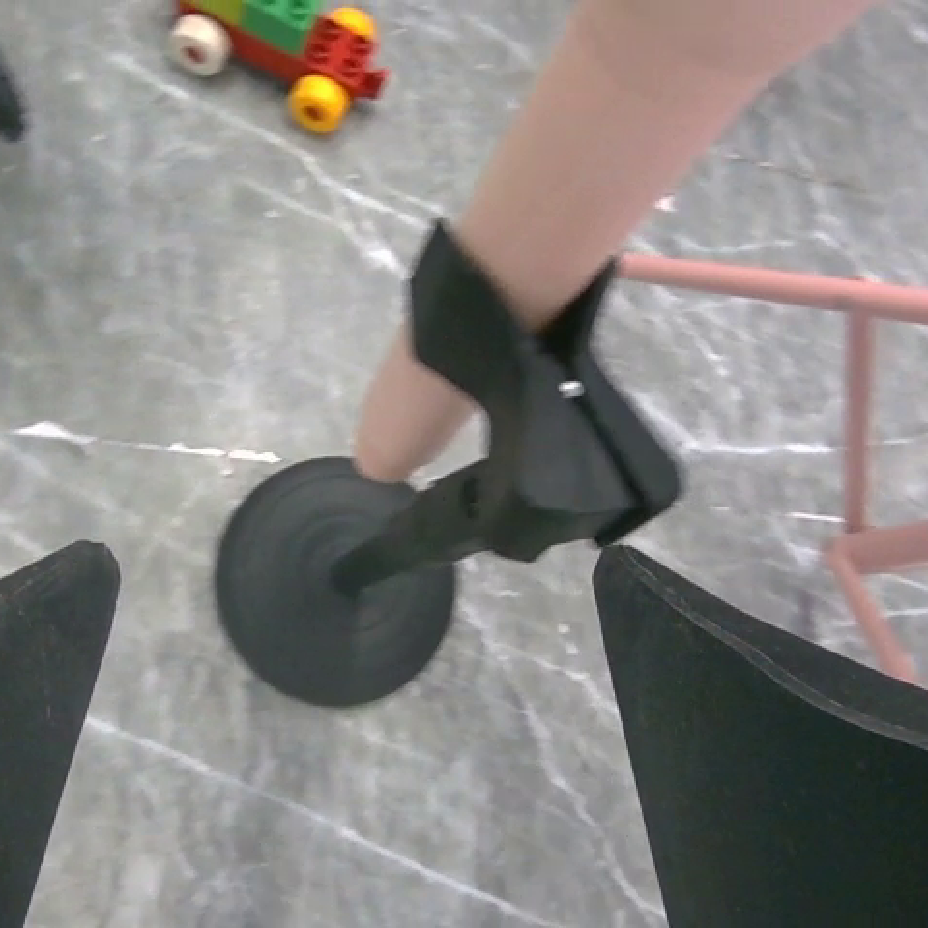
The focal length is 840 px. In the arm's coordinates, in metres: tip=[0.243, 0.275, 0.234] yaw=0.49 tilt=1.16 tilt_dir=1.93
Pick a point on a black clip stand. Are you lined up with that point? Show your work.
Black clip stand: pixel (350, 594)
Spot straight below the gripper: (218, 641)
Gap right in the picture ≈ 0.055 m
Gap up in the picture ≈ 0.020 m
Picture right, in the arm's axes = (cos(yaw), sin(yaw)) = (cos(0.49), sin(0.49)) = (0.882, 0.471)
Picture up, in the arm's axes = (-sin(yaw), cos(yaw)) = (-0.471, 0.882)
Move = gap right × picture right + gap up × picture up = 0.055 × (0.882, 0.471) + 0.020 × (-0.471, 0.882) = (0.039, 0.044) m
New position = tip + move = (0.243, 0.275) + (0.039, 0.044) = (0.282, 0.319) m
Distance to move = √(0.039² + 0.044²) = 0.059 m
Lined up (within 0.02 m)? 0.059 ≥ 0.02, so no
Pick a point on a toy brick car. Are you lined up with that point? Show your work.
Toy brick car: pixel (312, 47)
Spot straight below the gripper: (218, 641)
Gap right in the picture ≈ 0.027 m
Gap up in the picture ≈ 0.285 m
Picture right, in the arm's axes = (cos(yaw), sin(yaw)) = (cos(0.49), sin(0.49)) = (0.882, 0.471)
Picture up, in the arm's axes = (-sin(yaw), cos(yaw)) = (-0.471, 0.882)
Move = gap right × picture right + gap up × picture up = 0.027 × (0.882, 0.471) + 0.285 × (-0.471, 0.882) = (-0.110, 0.264) m
New position = tip + move = (0.243, 0.275) + (-0.110, 0.264) = (0.133, 0.539) m
Distance to move = √((-0.110)² + 0.264²) = 0.286 m
Lined up (within 0.02 m)? 0.286 ≥ 0.02, so no
